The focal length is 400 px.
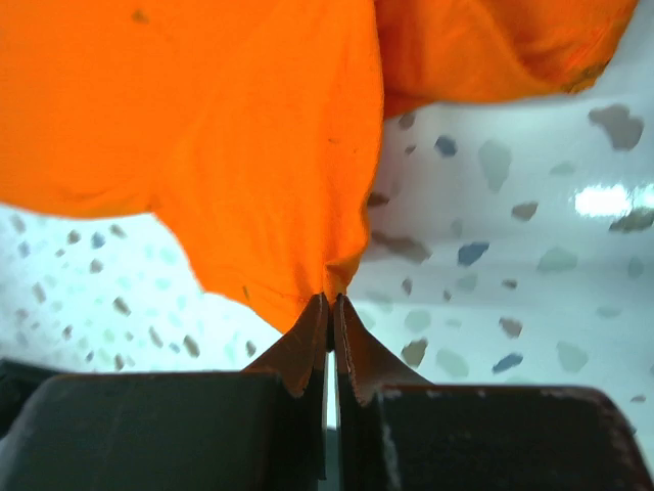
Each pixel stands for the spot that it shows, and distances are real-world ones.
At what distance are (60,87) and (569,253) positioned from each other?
0.32 meters

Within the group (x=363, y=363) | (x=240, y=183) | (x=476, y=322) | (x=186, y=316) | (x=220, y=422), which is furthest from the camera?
(x=186, y=316)

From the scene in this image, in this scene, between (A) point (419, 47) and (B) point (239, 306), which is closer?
(A) point (419, 47)

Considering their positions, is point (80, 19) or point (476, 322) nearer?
point (476, 322)

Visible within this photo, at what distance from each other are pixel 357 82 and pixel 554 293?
123 millimetres

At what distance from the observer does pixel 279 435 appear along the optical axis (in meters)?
0.04

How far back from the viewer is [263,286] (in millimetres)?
232

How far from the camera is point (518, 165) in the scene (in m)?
0.16

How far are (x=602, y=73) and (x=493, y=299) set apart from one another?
3.89 inches

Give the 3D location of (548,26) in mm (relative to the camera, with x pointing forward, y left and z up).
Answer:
(138, -74, 78)

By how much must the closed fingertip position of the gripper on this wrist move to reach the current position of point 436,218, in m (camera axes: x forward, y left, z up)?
(0.036, -0.048, 0.033)

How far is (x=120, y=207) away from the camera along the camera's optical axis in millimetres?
281

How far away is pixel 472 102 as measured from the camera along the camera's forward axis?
0.16 metres

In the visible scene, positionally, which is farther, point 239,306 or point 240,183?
point 239,306

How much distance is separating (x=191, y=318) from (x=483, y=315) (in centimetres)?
20.5

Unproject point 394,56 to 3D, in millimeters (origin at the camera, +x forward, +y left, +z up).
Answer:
(160, -24, 78)

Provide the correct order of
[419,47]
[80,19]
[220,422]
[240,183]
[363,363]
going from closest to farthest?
1. [220,422]
2. [363,363]
3. [419,47]
4. [240,183]
5. [80,19]

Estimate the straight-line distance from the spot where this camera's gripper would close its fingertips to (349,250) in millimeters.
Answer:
30

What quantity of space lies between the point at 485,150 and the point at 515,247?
0.04 meters

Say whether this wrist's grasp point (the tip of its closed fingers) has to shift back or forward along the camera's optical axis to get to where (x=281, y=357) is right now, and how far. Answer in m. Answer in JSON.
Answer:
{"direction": "back", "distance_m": 0.065}

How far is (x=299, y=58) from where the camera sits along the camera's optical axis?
176mm

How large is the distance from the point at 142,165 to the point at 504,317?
232 mm

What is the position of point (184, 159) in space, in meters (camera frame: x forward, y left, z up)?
(0.237, 0.089, 0.055)

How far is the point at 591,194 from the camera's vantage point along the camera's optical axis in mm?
154

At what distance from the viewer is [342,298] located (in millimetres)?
133

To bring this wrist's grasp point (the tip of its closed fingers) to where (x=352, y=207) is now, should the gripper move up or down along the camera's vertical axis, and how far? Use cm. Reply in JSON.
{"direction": "up", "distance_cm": 3.7}

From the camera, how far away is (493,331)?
192 millimetres
